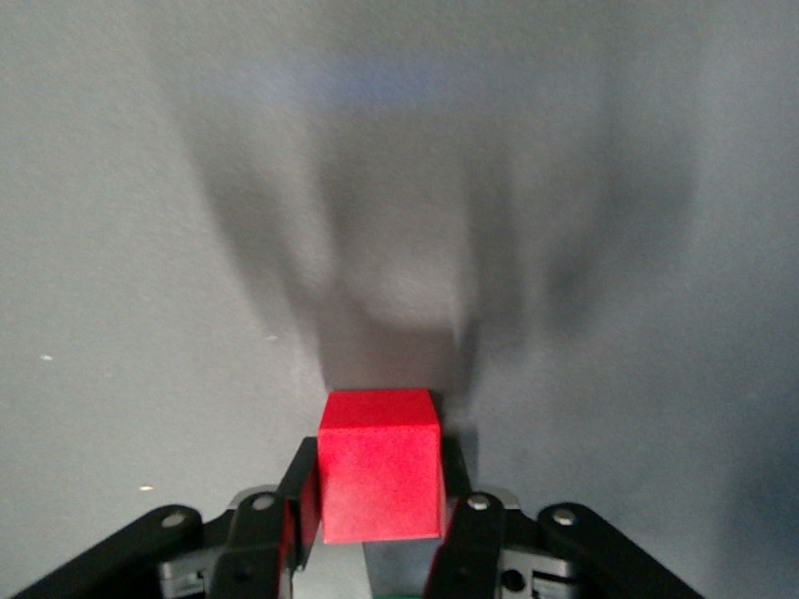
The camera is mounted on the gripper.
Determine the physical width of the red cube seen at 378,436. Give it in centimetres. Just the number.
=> 3.4
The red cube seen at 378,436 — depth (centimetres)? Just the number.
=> 13.7
